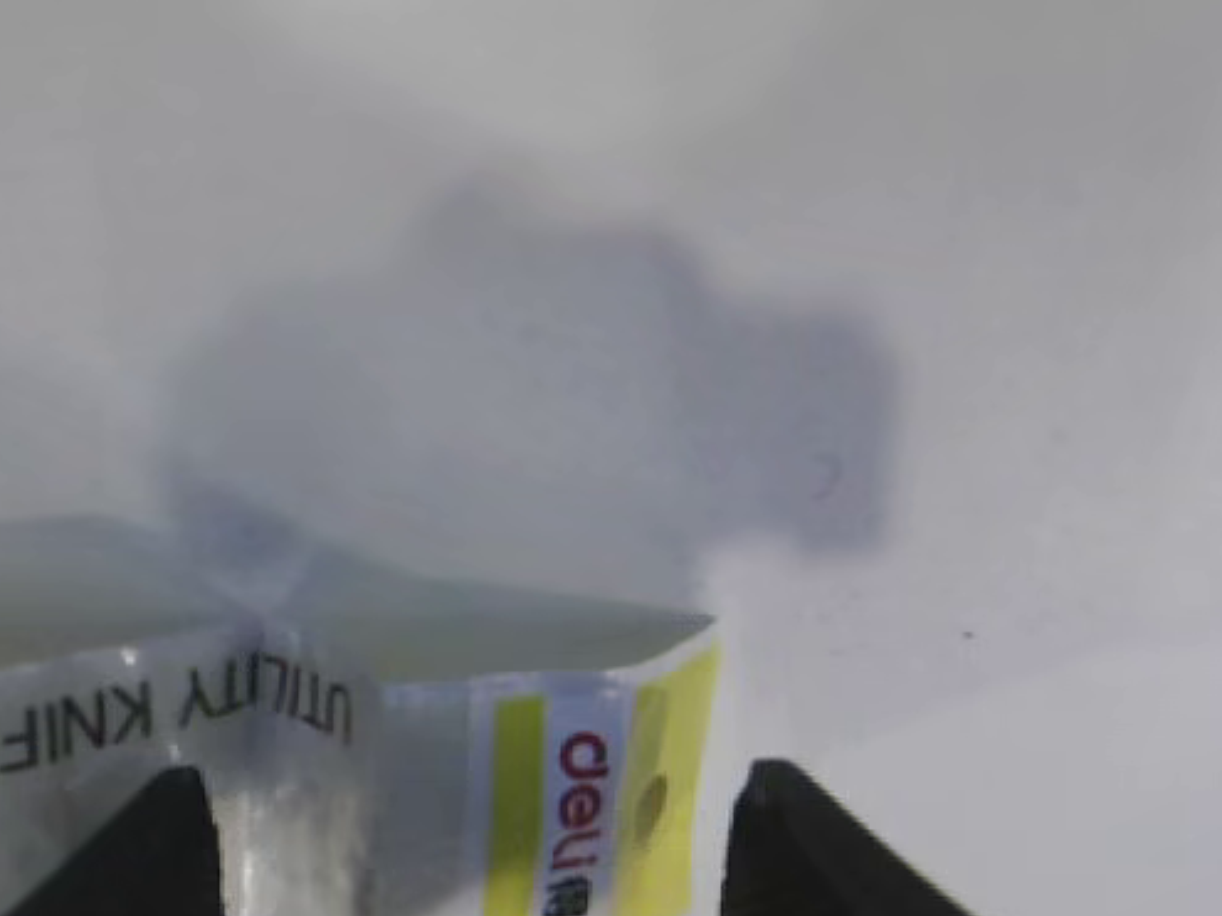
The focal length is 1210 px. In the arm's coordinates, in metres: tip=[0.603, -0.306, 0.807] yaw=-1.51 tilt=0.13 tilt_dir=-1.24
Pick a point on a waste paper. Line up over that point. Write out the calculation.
Waste paper: pixel (425, 741)
Spot straight below the gripper: (467, 800)
Error right in the picture ≈ -0.005 m
Error up in the picture ≈ 0.010 m
Picture right, in the arm's axes = (cos(yaw), sin(yaw)) = (cos(-1.51), sin(-1.51)) = (0.061, -0.998)
Picture up, in the arm's axes = (-sin(yaw), cos(yaw)) = (0.998, 0.061)
Move = error right * picture right + error up * picture up = -0.005 * (0.061, -0.998) + 0.010 * (0.998, 0.061) = (0.010, 0.006) m
Target = tip + move = (0.603, -0.306) + (0.010, 0.006) = (0.613, -0.300) m
Length of the move = sqrt(0.010^2 + 0.006^2) = 0.012 m
Already lined up (within 0.02 m)? 0.012 < 0.02, so yes
